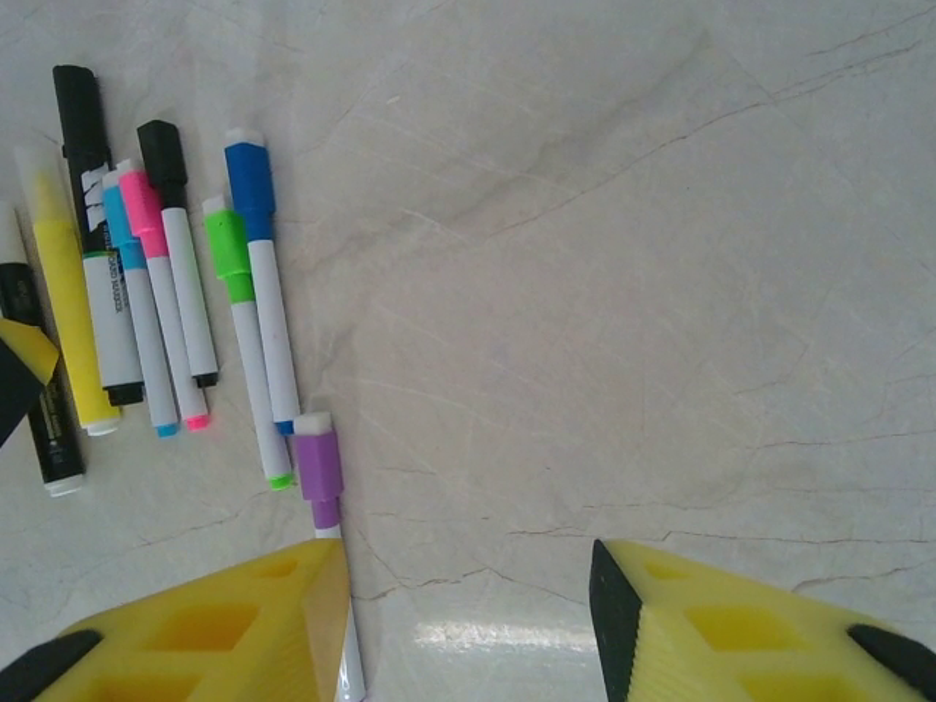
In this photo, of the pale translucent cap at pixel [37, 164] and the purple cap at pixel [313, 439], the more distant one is the pale translucent cap.
